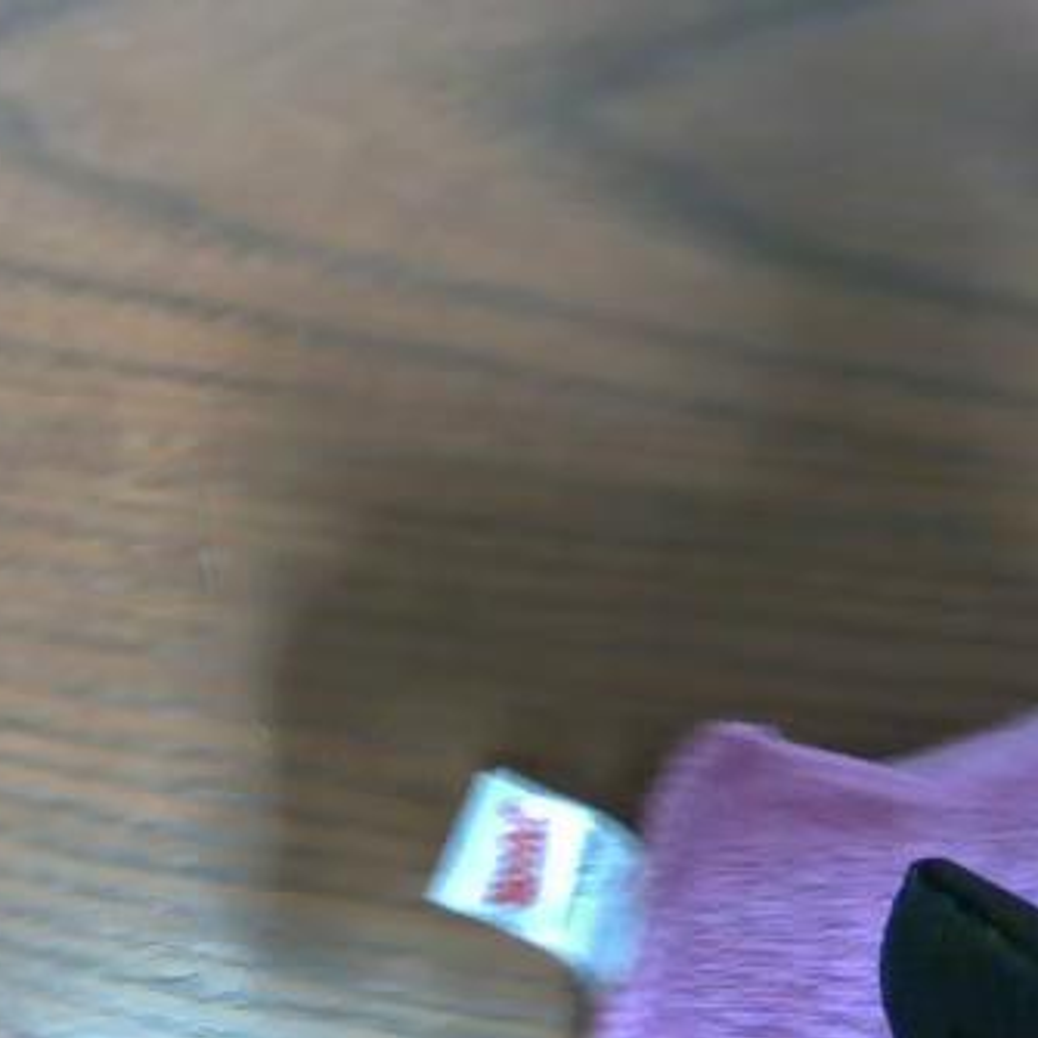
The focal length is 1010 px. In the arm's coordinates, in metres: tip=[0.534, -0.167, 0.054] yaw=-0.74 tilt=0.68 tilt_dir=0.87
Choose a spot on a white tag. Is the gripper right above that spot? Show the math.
White tag: pixel (537, 866)
Going straight down, the gripper lands at: (410, 869)
Offset right in the image ≈ 0.020 m
Offset up in the image ≈ 0.001 m
Image right, in the arm's axes = (cos(yaw), sin(yaw)) = (cos(-0.74), sin(-0.74)) = (0.738, -0.674)
Image up, in the arm's axes = (-sin(yaw), cos(yaw)) = (0.674, 0.738)
Move = offset right * image right + offset up * image up = 0.020 * (0.738, -0.674) + 0.001 * (0.674, 0.738) = (0.015, -0.013) m
New position = tip + move = (0.534, -0.167) + (0.015, -0.013) = (0.549, -0.180) m
Length of the move = sqrt(0.015^2 + (-0.013)^2) = 0.01985 m
Lined up (within 0.02 m)? 0.01985 < 0.02, so yes
